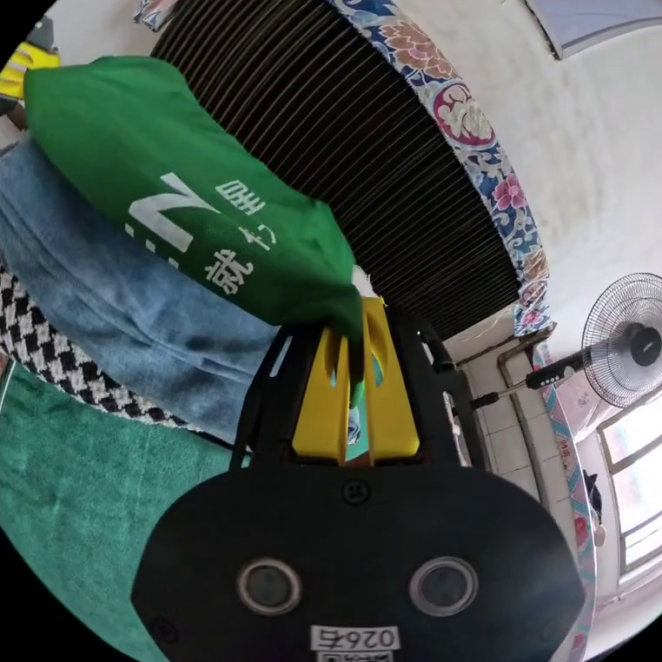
Next: depth of pixel 487,391 minus depth of pixel 274,115. Give it in cm. Round it. around 79 centimeters
How far is pixel 368,165 from where the picture was taken? Give it in cm. Round it. around 44 centimeters
How far does pixel 375,483 lie from the point of view of this shot? Give it in cm. Round it. around 5 centimeters
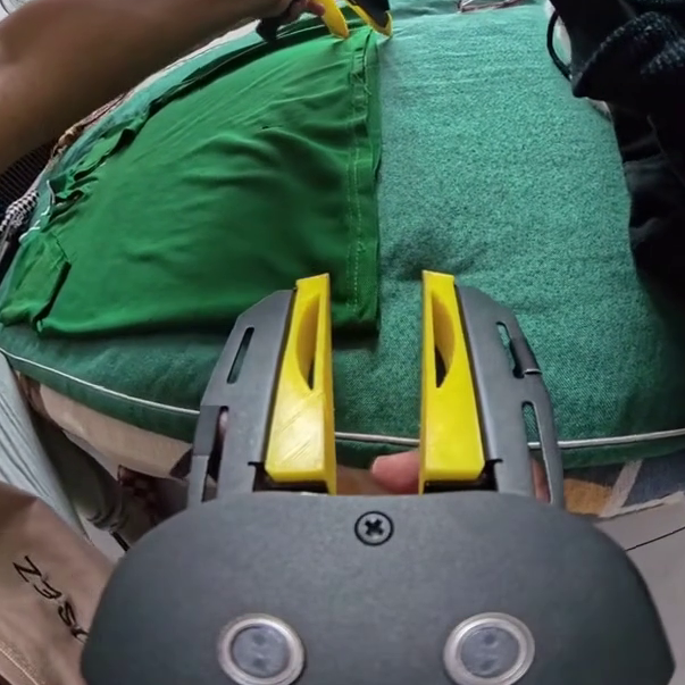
Next: depth of pixel 177,91 minus depth of pixel 109,203. Give it in cm. Round it. around 7 centimeters
How far is pixel 237,124 from where the picture was taken? Give it in cm. Round it. around 33 centimeters
How far does pixel 173,103 lie from the point of view of this shot? Give it in cm. Round it. around 48 centimeters
